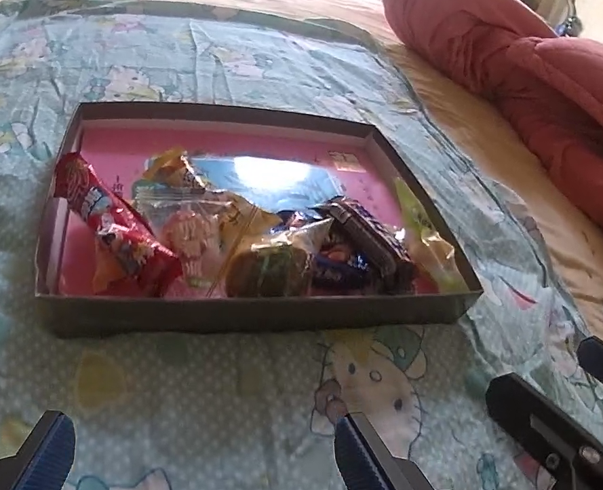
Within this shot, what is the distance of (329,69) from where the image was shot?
60.8cm

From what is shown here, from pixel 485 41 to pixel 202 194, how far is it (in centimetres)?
76.5

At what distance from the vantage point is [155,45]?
507 mm

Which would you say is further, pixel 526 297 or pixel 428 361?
pixel 526 297

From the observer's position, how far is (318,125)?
418 millimetres

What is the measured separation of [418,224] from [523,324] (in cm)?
14.4

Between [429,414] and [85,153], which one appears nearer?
[429,414]

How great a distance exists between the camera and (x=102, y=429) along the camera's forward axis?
17.2 centimetres

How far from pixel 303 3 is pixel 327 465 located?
96.8 cm

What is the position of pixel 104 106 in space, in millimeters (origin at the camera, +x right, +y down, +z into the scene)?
(-168, -130, 332)

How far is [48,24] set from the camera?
0.496 m

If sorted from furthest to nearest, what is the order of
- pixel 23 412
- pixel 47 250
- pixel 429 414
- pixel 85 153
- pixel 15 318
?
pixel 85 153 → pixel 429 414 → pixel 47 250 → pixel 15 318 → pixel 23 412

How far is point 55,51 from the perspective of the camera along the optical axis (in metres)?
0.439

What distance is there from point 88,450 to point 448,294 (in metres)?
0.241

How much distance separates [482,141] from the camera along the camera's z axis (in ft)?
2.055

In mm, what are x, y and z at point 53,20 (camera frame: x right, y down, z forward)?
(-359, -377, 510)

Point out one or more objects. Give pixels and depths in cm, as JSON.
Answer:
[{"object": "long red snack packet", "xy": [116, 229], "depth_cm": 21.3}, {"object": "pink floor", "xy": [117, 145], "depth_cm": 33.1}]

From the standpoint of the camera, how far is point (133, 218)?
23.0 centimetres
